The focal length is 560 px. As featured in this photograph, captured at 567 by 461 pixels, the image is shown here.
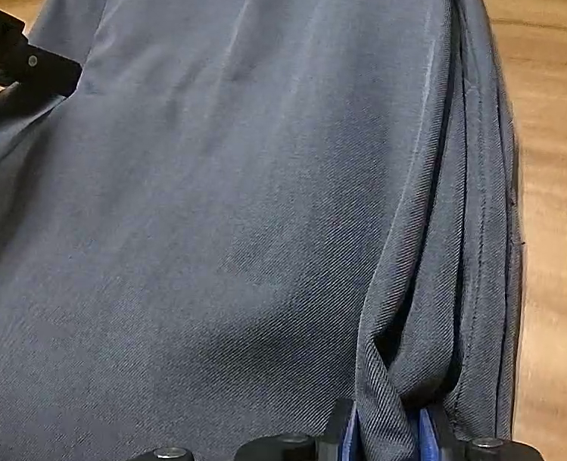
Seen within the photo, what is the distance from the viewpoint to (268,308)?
15.2cm

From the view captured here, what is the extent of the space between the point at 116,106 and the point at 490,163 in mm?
149

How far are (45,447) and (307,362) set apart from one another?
89 millimetres

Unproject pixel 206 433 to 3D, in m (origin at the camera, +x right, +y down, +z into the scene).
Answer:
(-0.022, 0.054, 0.147)

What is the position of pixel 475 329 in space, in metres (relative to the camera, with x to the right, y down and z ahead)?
(0.050, 0.026, 0.140)

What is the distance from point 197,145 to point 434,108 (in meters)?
0.083

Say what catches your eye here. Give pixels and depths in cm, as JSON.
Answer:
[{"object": "trousers", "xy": [221, 176], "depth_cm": 18.5}]

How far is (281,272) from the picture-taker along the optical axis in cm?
15.7

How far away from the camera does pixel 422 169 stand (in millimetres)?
157

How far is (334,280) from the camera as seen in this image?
15.1 centimetres

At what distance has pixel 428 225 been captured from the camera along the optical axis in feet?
0.501

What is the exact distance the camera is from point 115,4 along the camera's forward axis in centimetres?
24.8

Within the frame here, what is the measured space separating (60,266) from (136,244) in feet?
0.108

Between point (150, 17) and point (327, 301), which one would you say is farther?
point (150, 17)

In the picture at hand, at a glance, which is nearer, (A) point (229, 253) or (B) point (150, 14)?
(A) point (229, 253)

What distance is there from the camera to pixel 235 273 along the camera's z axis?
163mm

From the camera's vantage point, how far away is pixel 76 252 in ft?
0.634
